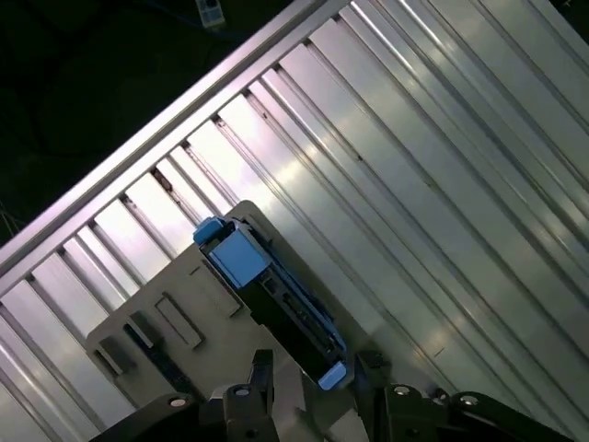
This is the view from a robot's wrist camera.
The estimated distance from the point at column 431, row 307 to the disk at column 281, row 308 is twenty-two centimetres.
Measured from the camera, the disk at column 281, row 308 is twenty centimetres away.
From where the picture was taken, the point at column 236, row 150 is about thirty-six centimetres away.
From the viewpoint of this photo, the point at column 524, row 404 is thirty-six centimetres away.
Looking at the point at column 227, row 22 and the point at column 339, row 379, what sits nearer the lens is the point at column 339, row 379.
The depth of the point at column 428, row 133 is thirty-seven centimetres.
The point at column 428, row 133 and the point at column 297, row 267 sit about nineteen centimetres from each other.
